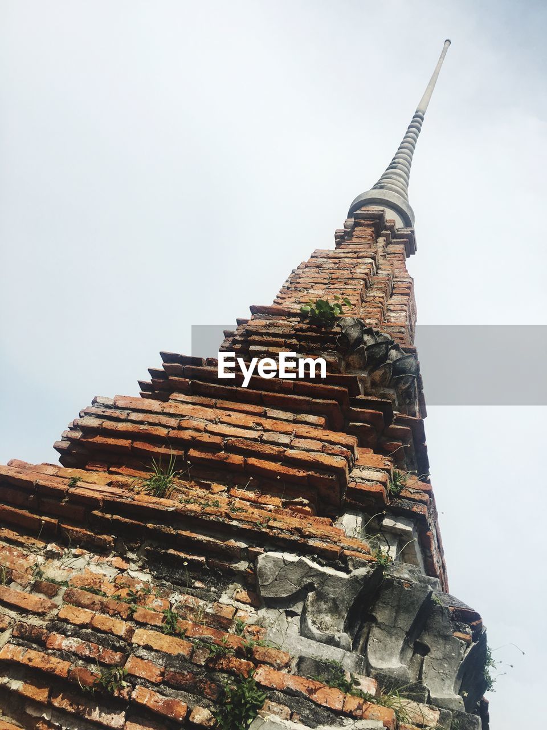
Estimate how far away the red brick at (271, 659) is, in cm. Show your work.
Opposite edges: (253, 651), (290, 663)
Actual size ≈ 16.1 cm
Size in pixels = √((290 - 253)² + (663 - 651)²) = 39 px
Focal length ≈ 540 px
Distance = focal length · actual size / size in pixels = 540 · 16.1 / 39 = 222.9 cm
